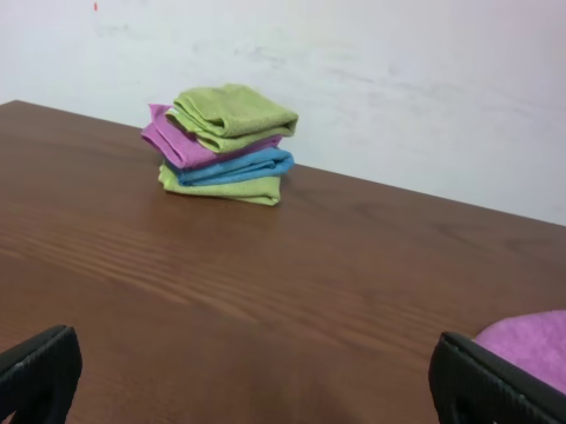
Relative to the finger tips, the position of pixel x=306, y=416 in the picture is lower.
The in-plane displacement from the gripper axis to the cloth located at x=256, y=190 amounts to 0.003 meters to the right and 0.116 meters down.
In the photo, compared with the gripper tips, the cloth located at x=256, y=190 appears higher.
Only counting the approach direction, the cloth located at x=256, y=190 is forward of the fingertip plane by 0.379 meters.
